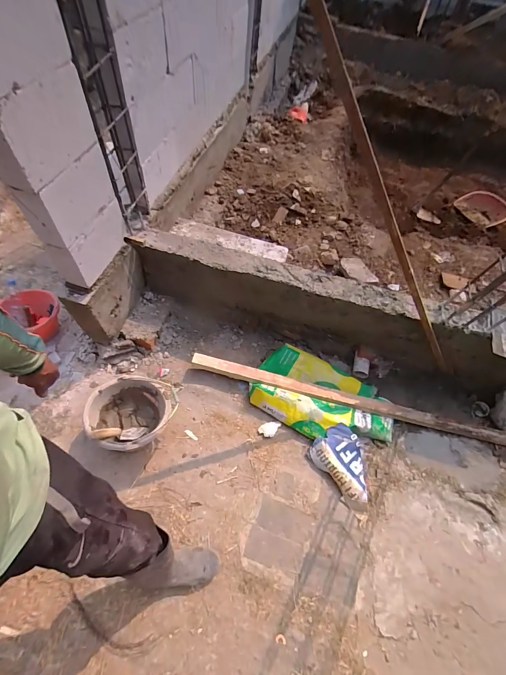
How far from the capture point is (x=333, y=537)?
1.13m

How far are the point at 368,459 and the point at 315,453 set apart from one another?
0.833ft

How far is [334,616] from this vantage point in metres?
0.99

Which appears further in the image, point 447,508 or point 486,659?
point 447,508

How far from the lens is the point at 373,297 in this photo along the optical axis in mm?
1324

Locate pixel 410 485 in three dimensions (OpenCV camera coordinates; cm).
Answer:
(65.6, 61.7, 128.8)

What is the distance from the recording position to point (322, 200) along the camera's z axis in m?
2.08

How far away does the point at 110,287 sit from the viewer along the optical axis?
1209 millimetres

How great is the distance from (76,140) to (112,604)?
4.432 ft

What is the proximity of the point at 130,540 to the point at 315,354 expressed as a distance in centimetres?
116.8

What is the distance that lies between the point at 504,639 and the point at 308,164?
2614mm

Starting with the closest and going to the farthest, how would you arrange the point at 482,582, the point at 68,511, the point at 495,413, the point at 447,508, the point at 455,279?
the point at 68,511, the point at 482,582, the point at 447,508, the point at 495,413, the point at 455,279

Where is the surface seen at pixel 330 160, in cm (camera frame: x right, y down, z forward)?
(61.3, -139.1, 243.4)

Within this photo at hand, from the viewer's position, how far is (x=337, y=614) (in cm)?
99.8

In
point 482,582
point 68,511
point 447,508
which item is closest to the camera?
point 68,511

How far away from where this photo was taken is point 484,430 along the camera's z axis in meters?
1.42

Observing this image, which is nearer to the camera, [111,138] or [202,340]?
[111,138]

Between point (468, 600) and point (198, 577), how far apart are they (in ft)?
3.04

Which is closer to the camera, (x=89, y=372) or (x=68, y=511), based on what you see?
(x=68, y=511)

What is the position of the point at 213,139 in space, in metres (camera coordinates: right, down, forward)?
(-0.224, -1.129, 1.759)

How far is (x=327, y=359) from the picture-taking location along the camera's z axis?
1584 millimetres

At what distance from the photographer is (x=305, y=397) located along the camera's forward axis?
1.35 m

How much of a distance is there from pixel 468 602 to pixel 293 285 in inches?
50.45
